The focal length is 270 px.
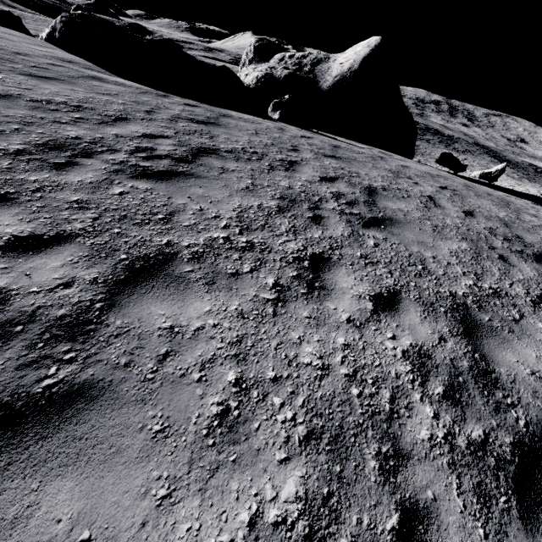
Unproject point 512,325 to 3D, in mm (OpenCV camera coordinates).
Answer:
(3431, 775, 3846)

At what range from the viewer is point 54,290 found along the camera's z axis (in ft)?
8.18

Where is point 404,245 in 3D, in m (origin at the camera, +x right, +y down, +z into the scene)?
(2.44, -0.47, 4.95)

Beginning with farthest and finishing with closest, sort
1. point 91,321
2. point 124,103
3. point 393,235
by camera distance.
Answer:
1. point 124,103
2. point 393,235
3. point 91,321

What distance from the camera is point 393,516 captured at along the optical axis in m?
1.81

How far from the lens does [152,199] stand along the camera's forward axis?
405cm

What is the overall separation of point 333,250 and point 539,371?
2875mm

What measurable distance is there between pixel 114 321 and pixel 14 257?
1.30 meters

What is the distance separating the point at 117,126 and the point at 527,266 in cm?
915

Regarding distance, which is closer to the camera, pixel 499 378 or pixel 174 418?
pixel 174 418

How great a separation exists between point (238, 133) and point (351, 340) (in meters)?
7.18

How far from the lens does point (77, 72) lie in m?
8.43

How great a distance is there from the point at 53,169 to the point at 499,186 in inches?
880

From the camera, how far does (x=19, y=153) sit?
411 centimetres

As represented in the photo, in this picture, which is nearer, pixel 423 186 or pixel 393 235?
pixel 393 235

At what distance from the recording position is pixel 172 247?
3338mm

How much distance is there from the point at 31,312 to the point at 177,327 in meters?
1.18

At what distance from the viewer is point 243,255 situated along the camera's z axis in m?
3.57

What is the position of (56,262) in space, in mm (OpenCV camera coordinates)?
(-2168, -90, 2736)

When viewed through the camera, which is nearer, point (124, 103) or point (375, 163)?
point (124, 103)

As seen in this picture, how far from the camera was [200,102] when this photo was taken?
36.3 feet

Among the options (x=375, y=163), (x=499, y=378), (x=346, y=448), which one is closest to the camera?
(x=346, y=448)

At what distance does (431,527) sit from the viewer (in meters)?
1.82
